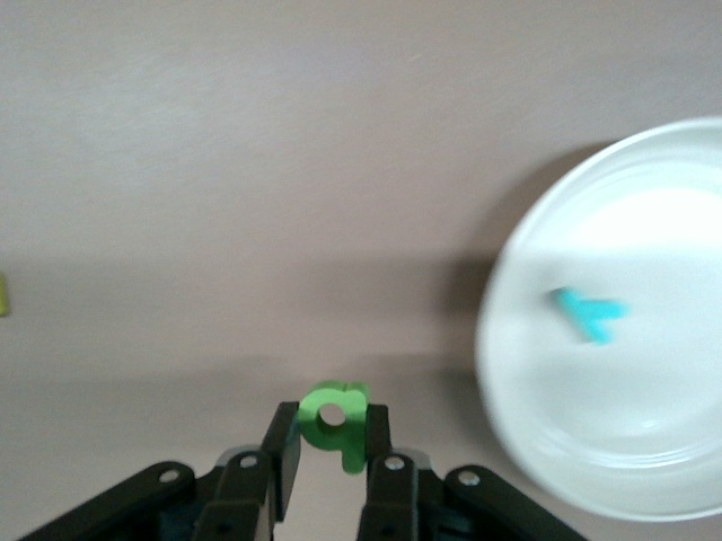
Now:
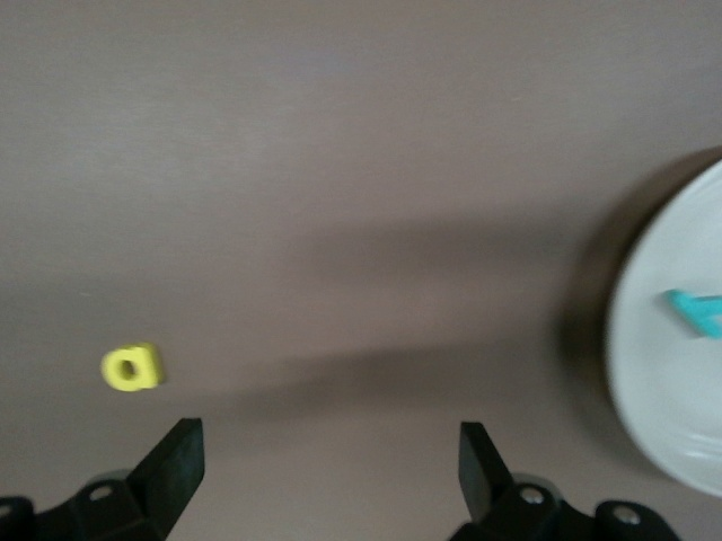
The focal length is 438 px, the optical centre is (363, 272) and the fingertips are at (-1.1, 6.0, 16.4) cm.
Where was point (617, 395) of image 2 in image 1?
[487, 387]
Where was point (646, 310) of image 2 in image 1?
[534, 306]
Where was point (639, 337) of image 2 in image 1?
[520, 333]
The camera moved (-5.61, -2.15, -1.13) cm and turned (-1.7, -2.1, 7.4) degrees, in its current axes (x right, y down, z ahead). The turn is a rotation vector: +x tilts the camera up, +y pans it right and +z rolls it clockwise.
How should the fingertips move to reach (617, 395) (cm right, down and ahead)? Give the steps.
Match in image 1: (487, 387)
Lens distortion: small
Without the rotation = (487, 387) rotated by (1.7, 2.1, -7.4) degrees = (517, 357)
Shift in x = 517 − 617 = -100 px
Pixels from centre = 517 − 363 = 154 px
Depth = (focal length × move right − pixels from centre × move ahead) ÷ shift = (438 × (-5.61) − 154 × (-1.13)) ÷ (-100) = (-2457.18 − (-174.02)) ÷ (-100) = -2283.16 ÷ (-100) = 22.8 cm
Right of the camera = (x − centre x) × depth ÷ focal length = (617 − 363) × 22.8 ÷ 438 = 13.2 cm
Down from the camera = (y − centre y) × depth ÷ focal length = (395 − 272) × 22.8 ÷ 438 = 6.4 cm
Offset = (right, down, depth) − fingertips = (13.2, 6.4, 22.8) − (-1.1, 6.0, 16.4) = (14.3, 0.4, 6.4) cm
Is that point where the fingertips would close? no
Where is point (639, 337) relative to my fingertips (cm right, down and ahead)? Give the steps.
Match in image 1: (520, 333)
Lens distortion: small
Without the rotation = (520, 333) rotated by (1.7, 2.1, -7.4) degrees = (544, 299)
Shift in x = 544 − 639 = -95 px
Pixels from centre = 544 − 363 = 181 px
Depth = (focal length × move right − pixels from centre × move ahead) ÷ shift = (438 × (-5.61) − 181 × (-1.13)) ÷ (-95) = (-2457.18 − (-204.53)) ÷ (-95) = -2252.65 ÷ (-95) = 23.7 cm
Right of the camera = (x − centre x) × depth ÷ focal length = (639 − 363) × 23.7 ÷ 438 = 14.9 cm
Down from the camera = (y − centre y) × depth ÷ focal length = (337 − 272) × 23.7 ÷ 438 = 3.5 cm
Offset = (right, down, depth) − fingertips = (14.9, 3.5, 23.7) − (-1.1, 6.0, 16.4) = (16.0, -2.5, 7.3) cm
Is that point where the fingertips would close? no
